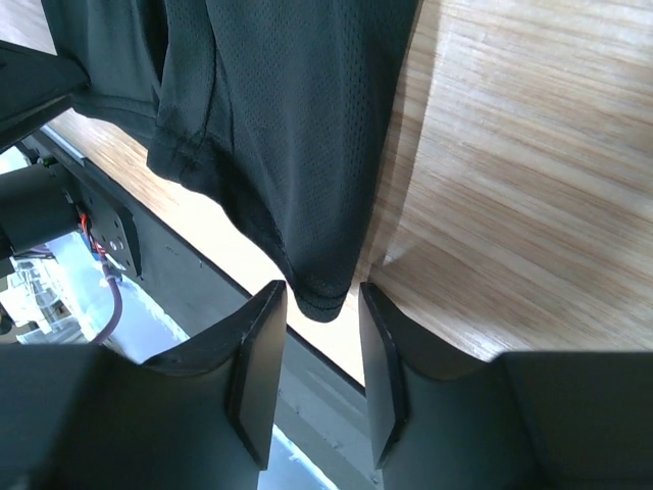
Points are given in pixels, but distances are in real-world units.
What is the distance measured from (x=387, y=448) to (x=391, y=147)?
77 millimetres

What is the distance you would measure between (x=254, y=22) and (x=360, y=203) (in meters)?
0.063

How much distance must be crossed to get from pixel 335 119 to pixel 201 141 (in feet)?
0.235

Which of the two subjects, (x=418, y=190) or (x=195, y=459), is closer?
(x=195, y=459)

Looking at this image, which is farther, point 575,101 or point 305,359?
point 305,359

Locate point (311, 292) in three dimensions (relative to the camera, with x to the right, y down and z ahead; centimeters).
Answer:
(-0.6, 1.8, 14.8)

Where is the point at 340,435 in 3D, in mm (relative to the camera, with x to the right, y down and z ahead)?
(7, 104, 217)

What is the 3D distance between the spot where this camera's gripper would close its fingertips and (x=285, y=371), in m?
0.099

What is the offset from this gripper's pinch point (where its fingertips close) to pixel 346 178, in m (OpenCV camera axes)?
(0.008, -0.037, -0.032)

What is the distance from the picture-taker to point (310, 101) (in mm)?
116

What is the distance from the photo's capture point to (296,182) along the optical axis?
0.131m

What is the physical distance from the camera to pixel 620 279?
0.290 feet

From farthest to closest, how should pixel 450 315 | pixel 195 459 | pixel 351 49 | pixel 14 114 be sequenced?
1. pixel 14 114
2. pixel 450 315
3. pixel 351 49
4. pixel 195 459

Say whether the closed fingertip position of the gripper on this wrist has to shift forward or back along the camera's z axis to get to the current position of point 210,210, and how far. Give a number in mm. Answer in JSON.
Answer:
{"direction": "forward", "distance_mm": 60}

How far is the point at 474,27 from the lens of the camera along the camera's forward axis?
0.086 meters

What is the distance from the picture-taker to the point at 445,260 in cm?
12.0

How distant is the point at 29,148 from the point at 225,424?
1.387ft

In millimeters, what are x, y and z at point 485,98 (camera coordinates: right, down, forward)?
(36, -33, 91)

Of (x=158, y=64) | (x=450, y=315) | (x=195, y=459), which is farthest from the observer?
(x=158, y=64)

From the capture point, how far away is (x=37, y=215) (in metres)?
0.308

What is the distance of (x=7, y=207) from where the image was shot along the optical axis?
29.6 cm

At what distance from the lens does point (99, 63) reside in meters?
0.197

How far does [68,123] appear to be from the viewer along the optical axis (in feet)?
0.988

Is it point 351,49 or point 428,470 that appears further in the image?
point 351,49

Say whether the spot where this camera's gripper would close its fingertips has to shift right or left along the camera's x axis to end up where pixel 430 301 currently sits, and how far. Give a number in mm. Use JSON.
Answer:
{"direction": "right", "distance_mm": 36}

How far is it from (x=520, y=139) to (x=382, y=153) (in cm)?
3.9

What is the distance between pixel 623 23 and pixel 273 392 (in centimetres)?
12.0
